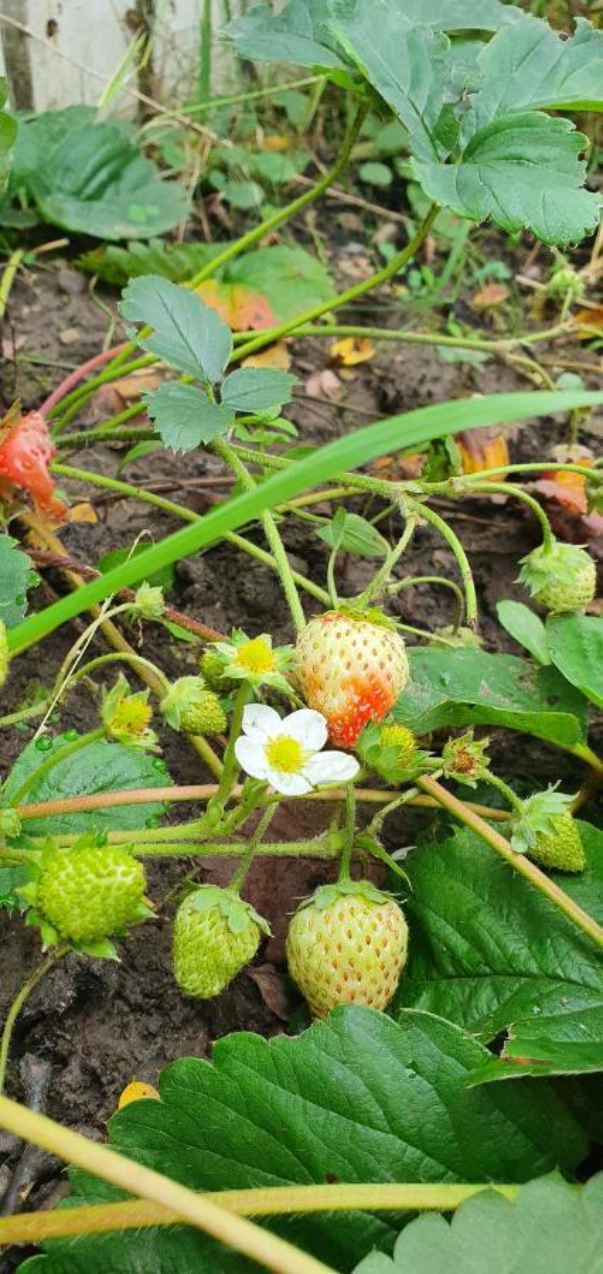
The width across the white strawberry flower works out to 23mm.
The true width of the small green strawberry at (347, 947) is 24mm.
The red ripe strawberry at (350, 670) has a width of 22mm.
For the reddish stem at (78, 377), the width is 3mm.
